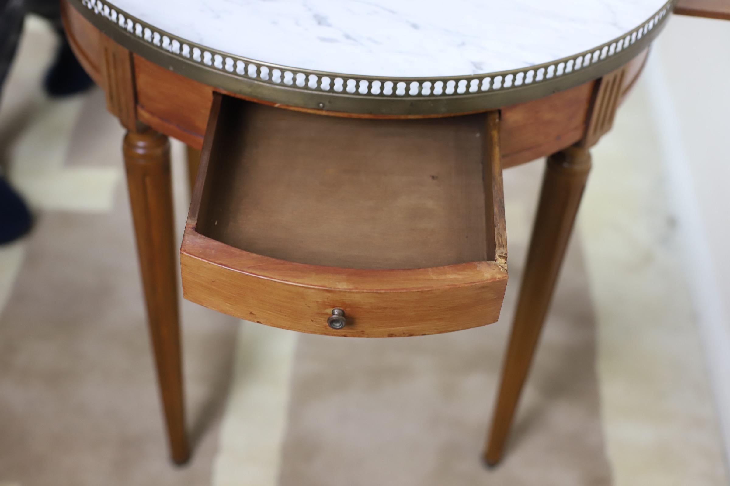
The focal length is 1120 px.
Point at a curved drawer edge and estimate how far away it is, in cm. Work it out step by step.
Location: (349, 293)
Opposite edges: (182, 280), (500, 306)
Size in pixels = sqrt((500 - 182)^2 + (306 - 280)^2) = 319 px
Actual size ≈ 27.2 cm
Distance = focal length * actual size / size in pixels = 1120 * 27.2 / 319 = 95.5 cm
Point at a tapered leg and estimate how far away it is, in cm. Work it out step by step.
Location: (158, 272)
Opposite edges: (144, 132), (179, 461)
Size in pixels = sqrt((179 - 144)^2 + (461 - 132)^2) = 331 px
Actual size ≈ 36.8 cm
Distance = focal length * actual size / size in pixels = 1120 * 36.8 / 331 = 124.5 cm
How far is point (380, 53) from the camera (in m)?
0.993
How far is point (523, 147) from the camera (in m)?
1.105
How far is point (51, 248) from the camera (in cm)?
173.9
